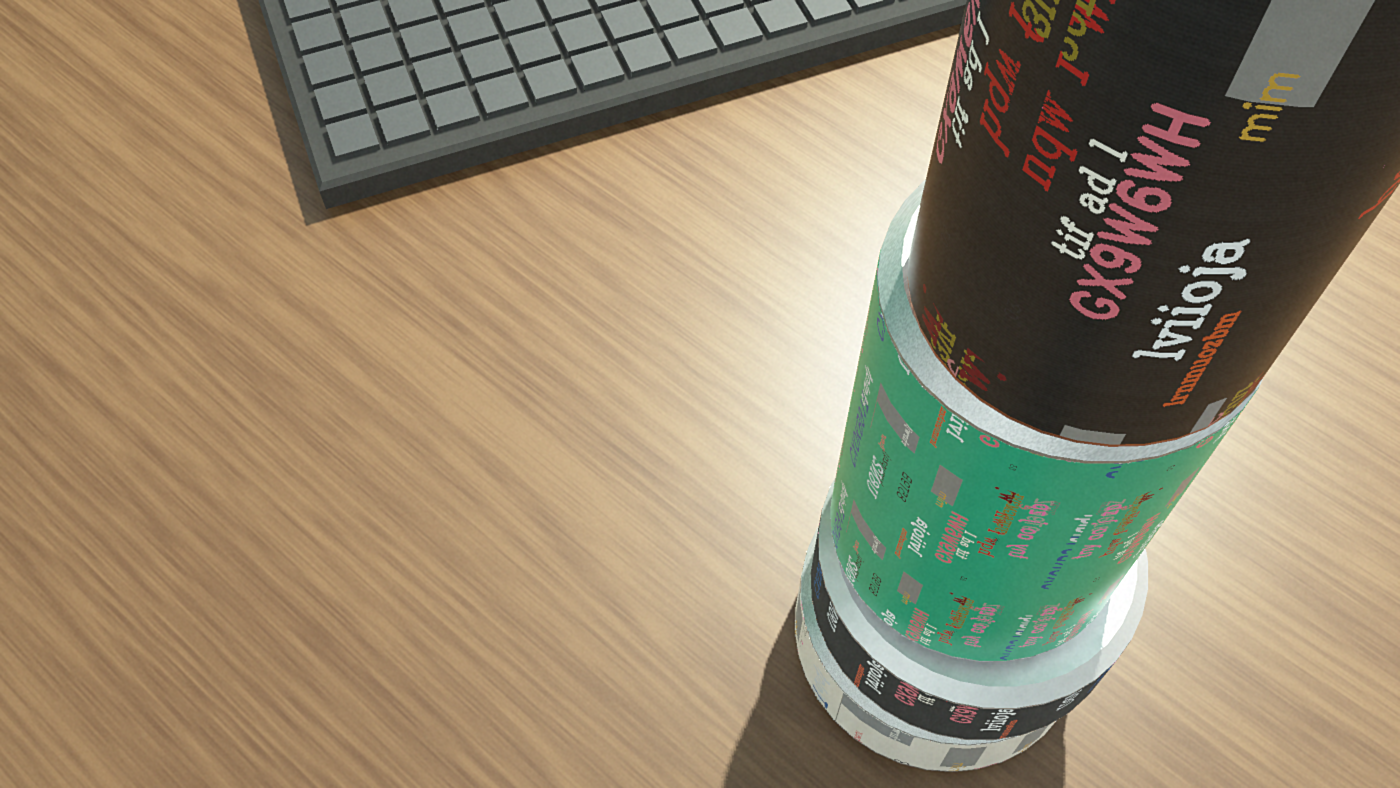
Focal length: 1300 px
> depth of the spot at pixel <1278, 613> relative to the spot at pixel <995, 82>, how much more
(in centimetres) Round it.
22
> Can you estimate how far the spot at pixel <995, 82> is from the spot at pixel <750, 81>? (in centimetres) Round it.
34
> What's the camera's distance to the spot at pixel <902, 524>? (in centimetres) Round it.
28
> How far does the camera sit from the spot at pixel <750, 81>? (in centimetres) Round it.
51
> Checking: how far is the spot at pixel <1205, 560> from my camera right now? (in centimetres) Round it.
41
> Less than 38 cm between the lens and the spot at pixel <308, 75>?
no
